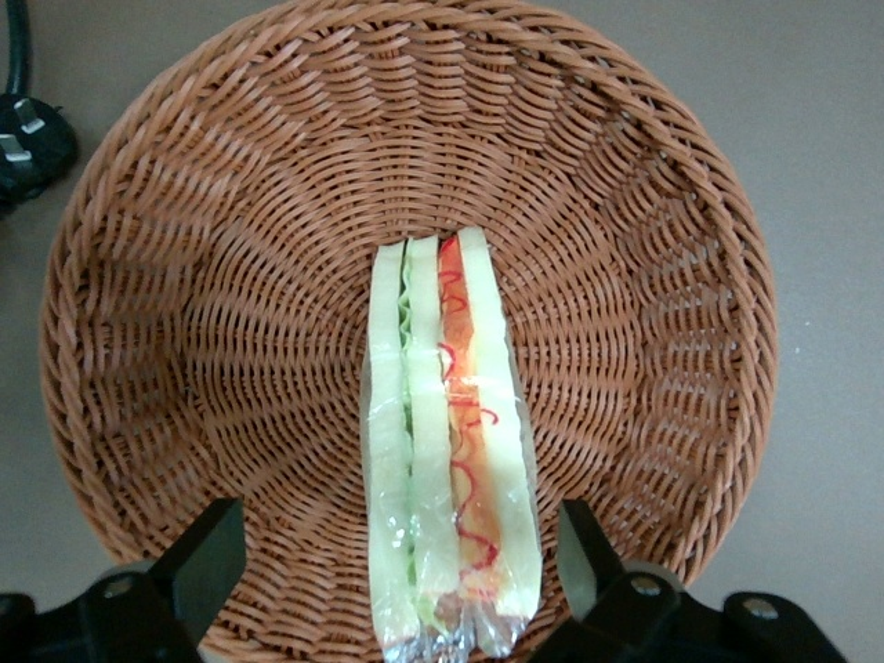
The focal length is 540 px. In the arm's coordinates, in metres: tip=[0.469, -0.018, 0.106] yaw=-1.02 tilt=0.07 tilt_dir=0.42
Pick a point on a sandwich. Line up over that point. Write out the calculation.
Sandwich: pixel (445, 442)
Spot straight below the gripper: (405, 510)
Offset right in the image ≈ 0.012 m
Offset up in the image ≈ 0.018 m
Image right, in the arm's axes = (cos(yaw), sin(yaw)) = (cos(-1.02), sin(-1.02)) = (0.523, -0.852)
Image up, in the arm's axes = (-sin(yaw), cos(yaw)) = (0.852, 0.523)
Move = offset right * image right + offset up * image up = 0.012 * (0.523, -0.852) + 0.018 * (0.852, 0.523) = (0.022, -0.001) m
Goal = tip + move = (0.469, -0.018) + (0.022, -0.001) = (0.491, -0.019) m
Length of the move = sqrt(0.022^2 + (-0.001)^2) = 0.022 m
Lined up already (within 0.02 m)? 0.022 >= 0.02, so no
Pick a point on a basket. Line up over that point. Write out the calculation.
Basket: pixel (181, 276)
Spot straight below the gripper: (405, 510)
Offset right in the image ≈ -0.108 m
Offset up in the image ≈ 0.073 m
Image right, in the arm's axes = (cos(yaw), sin(yaw)) = (cos(-1.02), sin(-1.02)) = (0.523, -0.852)
Image up, in the arm's axes = (-sin(yaw), cos(yaw)) = (0.852, 0.523)
Move = offset right * image right + offset up * image up = -0.108 * (0.523, -0.852) + 0.073 * (0.852, 0.523) = (0.006, 0.130) m
Goal = tip + move = (0.469, -0.018) + (0.006, 0.130) = (0.475, 0.112) m
Length of the move = sqrt(0.006^2 + 0.130^2) = 0.130 m
Lined up already (within 0.02 m)? 0.130 >= 0.02, so no
